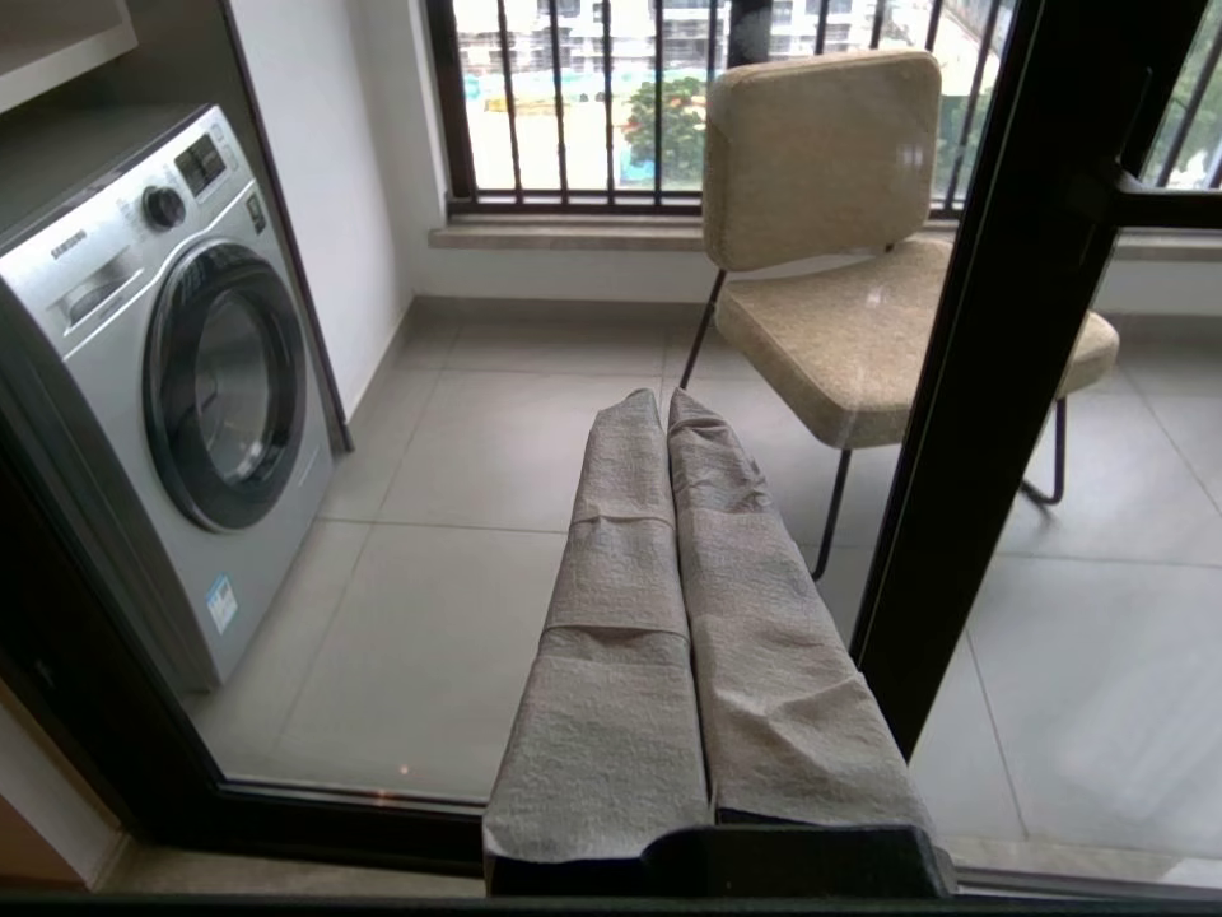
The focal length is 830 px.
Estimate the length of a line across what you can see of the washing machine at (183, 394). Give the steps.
Physical size ≈ 84.5 cm
Edge pixels: (28, 117), (284, 575)
Apparent size = sqrt((284 - 28)^2 + (575 - 117)^2) = 525 px
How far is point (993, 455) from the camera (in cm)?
60.1
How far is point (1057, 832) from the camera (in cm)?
120.2
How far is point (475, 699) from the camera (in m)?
1.42
